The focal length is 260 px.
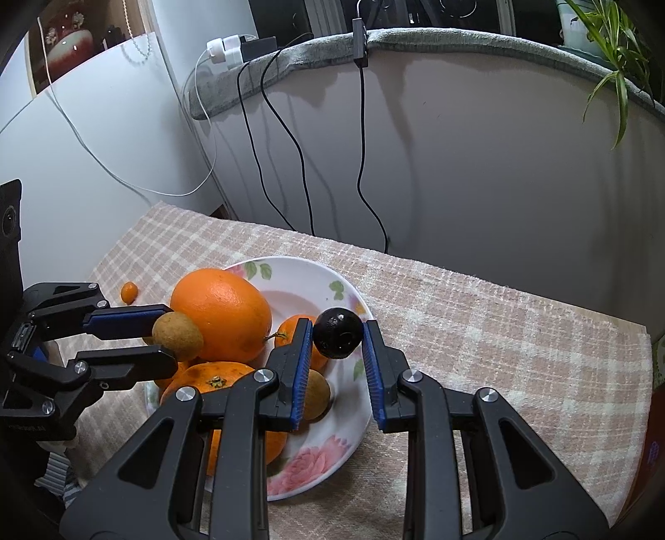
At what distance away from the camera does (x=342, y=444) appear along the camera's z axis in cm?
10.5

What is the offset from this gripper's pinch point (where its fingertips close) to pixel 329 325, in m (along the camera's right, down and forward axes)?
(-0.004, -0.007, -0.015)

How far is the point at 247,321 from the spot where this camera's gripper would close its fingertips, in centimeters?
5.6

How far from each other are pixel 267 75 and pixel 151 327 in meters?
0.380

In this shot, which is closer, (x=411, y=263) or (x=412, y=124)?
(x=411, y=263)

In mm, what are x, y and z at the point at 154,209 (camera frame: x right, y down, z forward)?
(-373, -110, 427)

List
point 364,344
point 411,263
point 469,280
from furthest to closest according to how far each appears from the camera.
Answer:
1. point 411,263
2. point 469,280
3. point 364,344

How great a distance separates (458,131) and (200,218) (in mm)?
380

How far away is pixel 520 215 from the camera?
28.7 cm

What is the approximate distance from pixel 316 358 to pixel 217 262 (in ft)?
0.603

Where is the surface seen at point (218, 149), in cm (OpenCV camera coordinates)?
(-26.5, -25.9, 50.3)

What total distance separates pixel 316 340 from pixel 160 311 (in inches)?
3.37

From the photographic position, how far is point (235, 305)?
0.472 ft

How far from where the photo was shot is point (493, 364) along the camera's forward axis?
140 millimetres

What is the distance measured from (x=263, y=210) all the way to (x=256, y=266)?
0.420 metres

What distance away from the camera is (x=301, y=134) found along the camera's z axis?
15.04 inches

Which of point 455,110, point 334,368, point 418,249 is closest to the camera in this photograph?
point 334,368

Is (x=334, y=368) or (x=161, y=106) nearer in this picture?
(x=334, y=368)

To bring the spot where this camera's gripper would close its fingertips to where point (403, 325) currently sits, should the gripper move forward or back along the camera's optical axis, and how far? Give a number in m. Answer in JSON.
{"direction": "forward", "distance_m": 0.048}

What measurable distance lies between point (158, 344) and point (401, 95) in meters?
0.340

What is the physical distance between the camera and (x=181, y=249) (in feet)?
0.991

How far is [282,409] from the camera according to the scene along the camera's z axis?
0.224 ft

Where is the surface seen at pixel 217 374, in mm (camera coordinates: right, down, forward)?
(-62, 59, 116)

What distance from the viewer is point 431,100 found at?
248mm

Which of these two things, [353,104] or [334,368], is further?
[353,104]

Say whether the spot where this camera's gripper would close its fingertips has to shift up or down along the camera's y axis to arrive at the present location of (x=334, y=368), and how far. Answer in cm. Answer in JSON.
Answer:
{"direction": "down", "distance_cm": 3.0}

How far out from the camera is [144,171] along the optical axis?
1.370 feet
